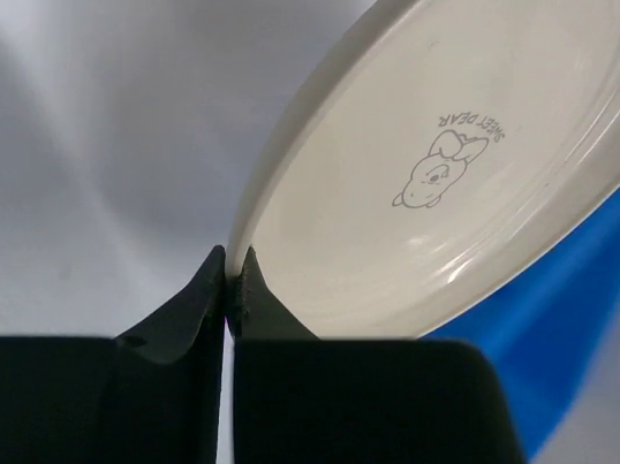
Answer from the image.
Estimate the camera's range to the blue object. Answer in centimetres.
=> Roughly 63.2 centimeters.
